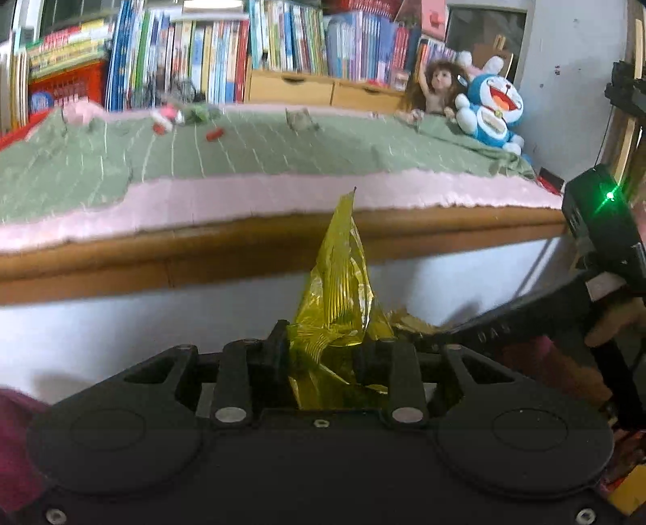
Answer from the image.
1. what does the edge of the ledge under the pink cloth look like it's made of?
it looks like it's made of wood.
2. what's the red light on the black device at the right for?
the light on that device is actually green, and the photo doesn't show what it's for.
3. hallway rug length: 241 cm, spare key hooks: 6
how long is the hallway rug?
the hallway rug is 241 cm long.
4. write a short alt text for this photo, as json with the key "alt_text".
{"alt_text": "a black gripper holding a crumpled shiny wrapper in front of a cloth-covered ledge with books and toys"}
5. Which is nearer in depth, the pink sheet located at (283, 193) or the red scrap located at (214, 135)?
the pink sheet
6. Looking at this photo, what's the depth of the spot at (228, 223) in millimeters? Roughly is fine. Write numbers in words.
two hundred nineteen millimetres
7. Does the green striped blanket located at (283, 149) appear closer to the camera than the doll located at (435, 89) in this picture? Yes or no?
yes
